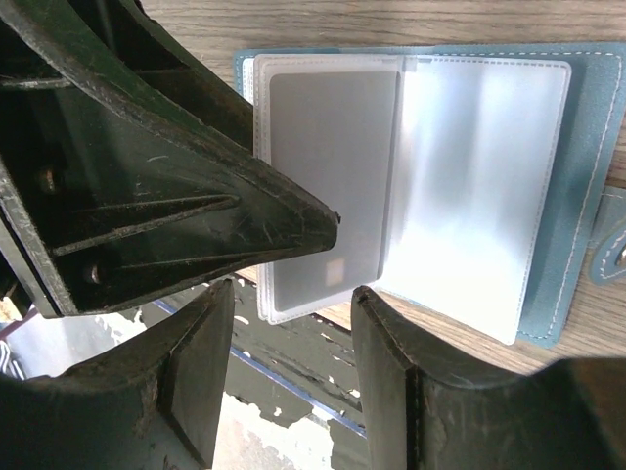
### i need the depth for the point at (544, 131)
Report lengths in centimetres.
13.0

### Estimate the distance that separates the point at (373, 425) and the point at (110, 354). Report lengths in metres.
0.062

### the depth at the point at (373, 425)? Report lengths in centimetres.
10.1

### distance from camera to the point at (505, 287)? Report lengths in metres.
0.154

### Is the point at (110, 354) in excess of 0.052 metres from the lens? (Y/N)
Y.

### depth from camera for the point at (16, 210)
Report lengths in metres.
0.090

